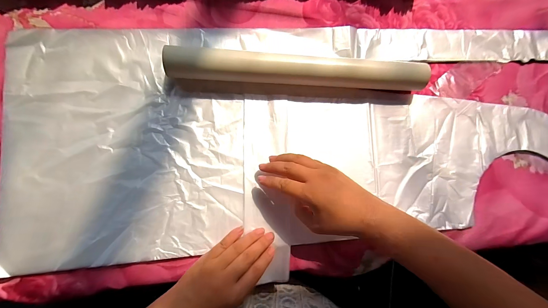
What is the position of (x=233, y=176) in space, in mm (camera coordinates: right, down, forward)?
(-55, 31, 314)

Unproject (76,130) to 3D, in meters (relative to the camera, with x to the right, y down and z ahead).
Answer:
(-0.256, -0.030, 0.298)

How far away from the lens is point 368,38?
35.2cm

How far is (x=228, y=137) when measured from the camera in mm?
321

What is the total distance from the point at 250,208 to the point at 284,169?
0.258ft

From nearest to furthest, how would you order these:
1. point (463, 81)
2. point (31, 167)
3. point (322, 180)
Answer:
point (322, 180)
point (31, 167)
point (463, 81)

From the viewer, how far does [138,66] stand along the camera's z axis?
31.3 centimetres

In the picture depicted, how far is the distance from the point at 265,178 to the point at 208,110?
127mm

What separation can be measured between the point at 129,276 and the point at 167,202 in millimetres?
103

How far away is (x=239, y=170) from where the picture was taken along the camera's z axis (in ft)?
1.037

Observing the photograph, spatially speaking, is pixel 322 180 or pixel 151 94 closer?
pixel 322 180

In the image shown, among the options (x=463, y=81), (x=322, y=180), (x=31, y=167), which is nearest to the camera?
(x=322, y=180)

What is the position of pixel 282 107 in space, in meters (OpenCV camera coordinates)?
(0.012, -0.066, 0.330)

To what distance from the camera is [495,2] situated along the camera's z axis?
15.16 inches

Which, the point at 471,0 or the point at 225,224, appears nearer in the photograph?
the point at 225,224

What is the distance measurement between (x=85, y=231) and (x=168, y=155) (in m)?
0.136

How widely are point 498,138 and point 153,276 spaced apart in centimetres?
53.3

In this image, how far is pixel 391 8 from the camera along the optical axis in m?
0.366

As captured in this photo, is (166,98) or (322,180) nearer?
(322,180)

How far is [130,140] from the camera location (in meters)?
0.306

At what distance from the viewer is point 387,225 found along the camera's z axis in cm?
24.4

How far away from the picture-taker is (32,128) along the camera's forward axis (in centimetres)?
29.1

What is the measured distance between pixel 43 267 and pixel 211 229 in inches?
7.88
